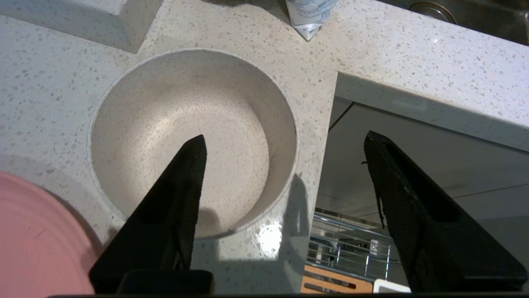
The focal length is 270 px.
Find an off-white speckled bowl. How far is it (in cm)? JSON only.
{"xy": [195, 92], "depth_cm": 20.5}
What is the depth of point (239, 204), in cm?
19.3
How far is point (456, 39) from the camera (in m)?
0.267
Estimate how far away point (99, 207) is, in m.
0.181
